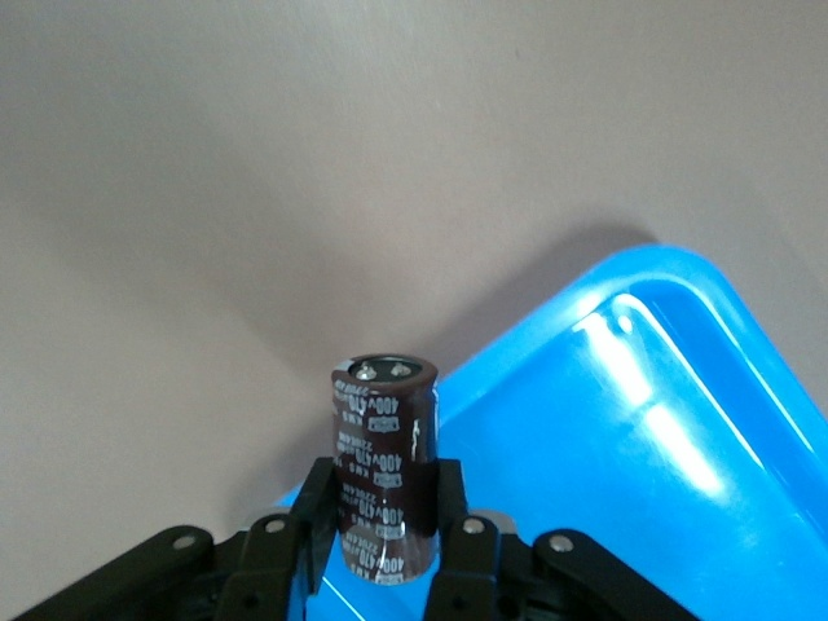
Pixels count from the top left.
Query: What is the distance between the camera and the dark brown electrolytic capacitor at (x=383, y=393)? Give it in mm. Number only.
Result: 129
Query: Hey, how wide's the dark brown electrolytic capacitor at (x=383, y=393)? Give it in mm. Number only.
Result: 28
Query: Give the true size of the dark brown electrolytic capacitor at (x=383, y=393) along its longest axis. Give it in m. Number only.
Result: 0.064
